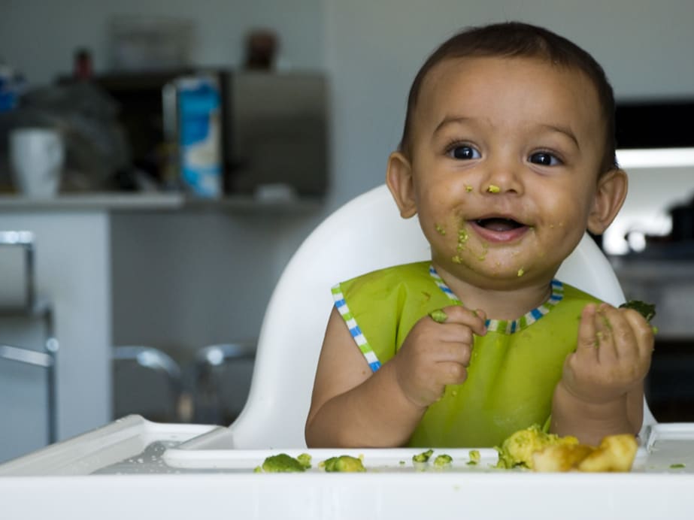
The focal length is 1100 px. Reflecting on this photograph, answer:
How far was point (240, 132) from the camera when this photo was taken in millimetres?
4462

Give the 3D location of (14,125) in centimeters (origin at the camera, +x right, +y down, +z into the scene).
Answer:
(-88, -36, 292)

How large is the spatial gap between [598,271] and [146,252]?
7.19 feet

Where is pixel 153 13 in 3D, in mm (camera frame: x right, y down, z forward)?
(-873, -1113, 4963)

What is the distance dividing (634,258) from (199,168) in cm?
182

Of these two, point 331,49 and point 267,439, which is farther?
point 331,49

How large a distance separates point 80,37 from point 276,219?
4.01 ft

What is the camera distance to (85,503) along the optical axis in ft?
1.64

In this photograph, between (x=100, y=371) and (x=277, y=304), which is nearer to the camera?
(x=277, y=304)

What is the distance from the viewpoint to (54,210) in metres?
2.64

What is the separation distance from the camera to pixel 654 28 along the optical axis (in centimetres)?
465

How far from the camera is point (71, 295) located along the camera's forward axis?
2.65 metres

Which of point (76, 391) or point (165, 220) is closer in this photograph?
point (76, 391)

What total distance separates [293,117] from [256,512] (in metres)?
4.21

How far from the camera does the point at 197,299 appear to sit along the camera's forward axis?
3.81 meters

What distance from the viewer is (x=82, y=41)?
4986 mm

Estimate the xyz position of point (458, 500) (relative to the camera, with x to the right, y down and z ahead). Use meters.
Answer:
(0.05, 0.10, 0.46)

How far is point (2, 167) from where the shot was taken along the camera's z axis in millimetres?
2828

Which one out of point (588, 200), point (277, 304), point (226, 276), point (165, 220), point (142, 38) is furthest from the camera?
point (142, 38)

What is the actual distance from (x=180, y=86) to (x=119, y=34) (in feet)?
4.81

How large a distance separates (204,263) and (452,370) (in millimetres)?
3176

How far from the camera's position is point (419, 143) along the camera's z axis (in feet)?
2.91

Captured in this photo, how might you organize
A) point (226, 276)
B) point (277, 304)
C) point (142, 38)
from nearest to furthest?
point (277, 304)
point (226, 276)
point (142, 38)
